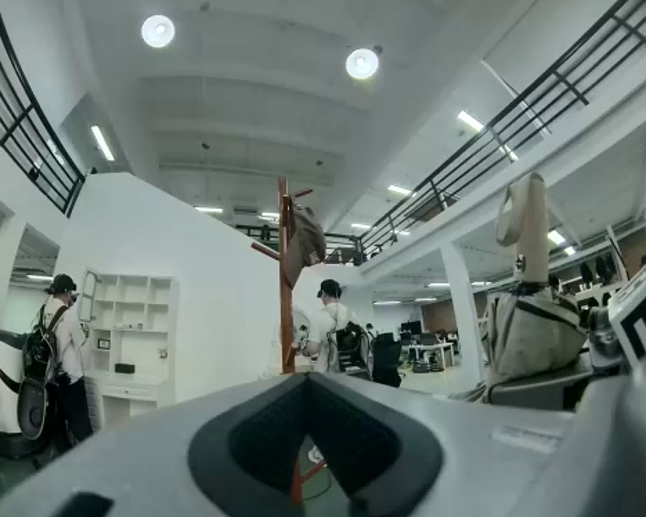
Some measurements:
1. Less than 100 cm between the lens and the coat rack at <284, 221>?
yes
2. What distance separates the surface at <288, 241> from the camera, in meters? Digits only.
0.573
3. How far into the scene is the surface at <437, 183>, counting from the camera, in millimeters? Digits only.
3399
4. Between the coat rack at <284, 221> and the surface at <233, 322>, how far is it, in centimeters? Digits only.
212.5
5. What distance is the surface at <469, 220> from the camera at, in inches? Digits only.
108.8
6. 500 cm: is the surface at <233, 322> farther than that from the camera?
no
